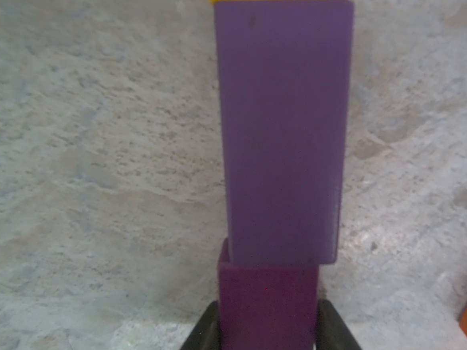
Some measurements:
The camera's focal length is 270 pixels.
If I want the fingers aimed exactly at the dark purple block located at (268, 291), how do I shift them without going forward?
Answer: Left by 1 mm / up by 22 mm.
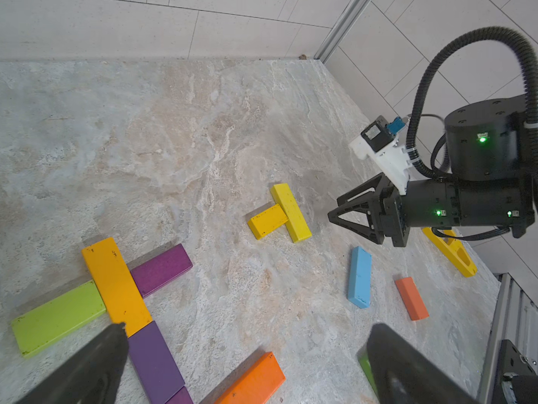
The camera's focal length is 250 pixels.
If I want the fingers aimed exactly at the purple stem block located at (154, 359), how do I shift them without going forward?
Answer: Left by 83 mm / down by 136 mm.
